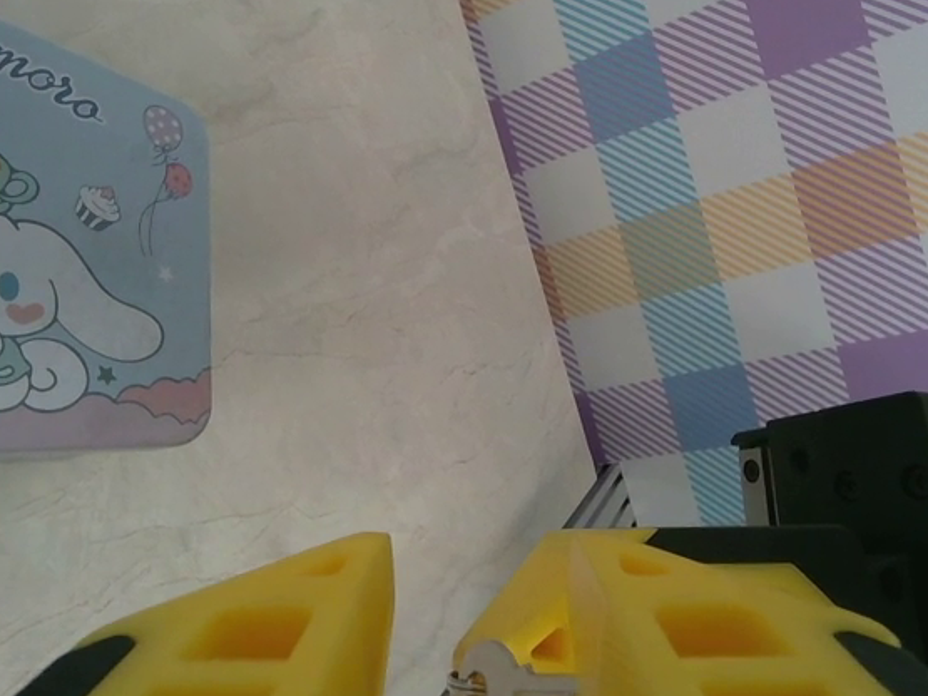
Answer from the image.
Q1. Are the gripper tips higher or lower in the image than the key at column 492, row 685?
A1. Higher.

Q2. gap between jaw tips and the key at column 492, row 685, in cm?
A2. Approx. 2.8 centimeters.

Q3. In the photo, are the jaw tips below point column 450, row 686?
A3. No.

